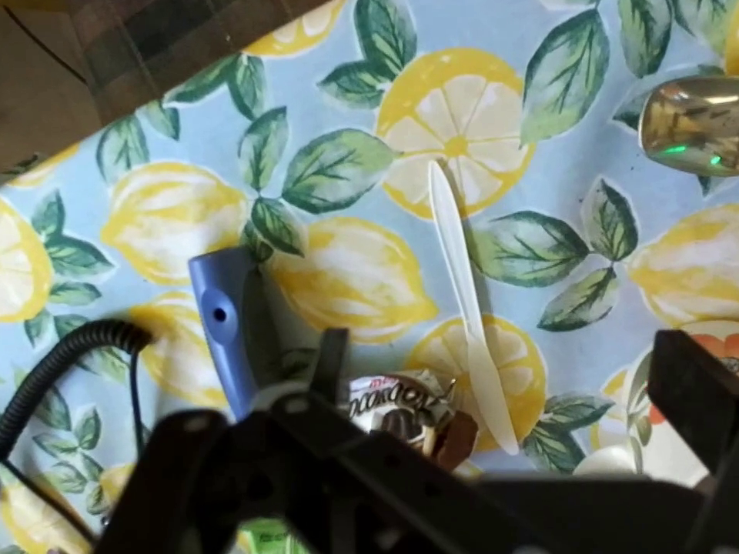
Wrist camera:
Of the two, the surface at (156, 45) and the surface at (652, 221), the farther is the surface at (156, 45).
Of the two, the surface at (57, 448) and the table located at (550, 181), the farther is the surface at (57, 448).
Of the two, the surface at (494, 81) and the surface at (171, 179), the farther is the surface at (171, 179).
